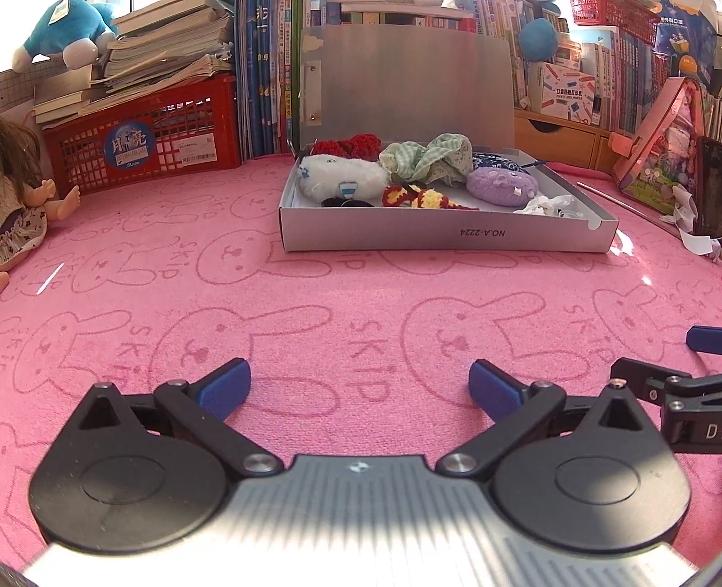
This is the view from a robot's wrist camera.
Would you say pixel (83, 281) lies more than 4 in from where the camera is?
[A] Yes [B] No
A
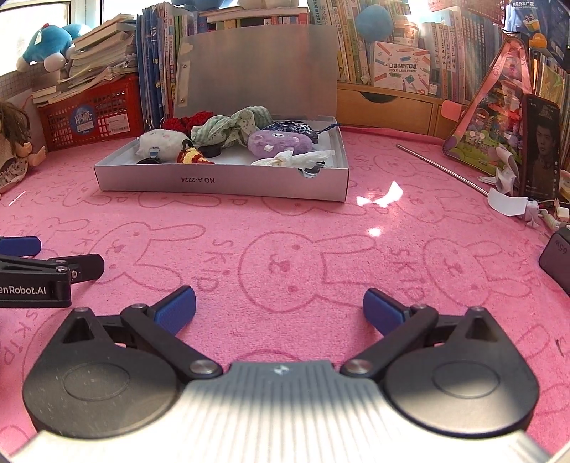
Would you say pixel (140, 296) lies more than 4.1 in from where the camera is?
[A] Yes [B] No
A
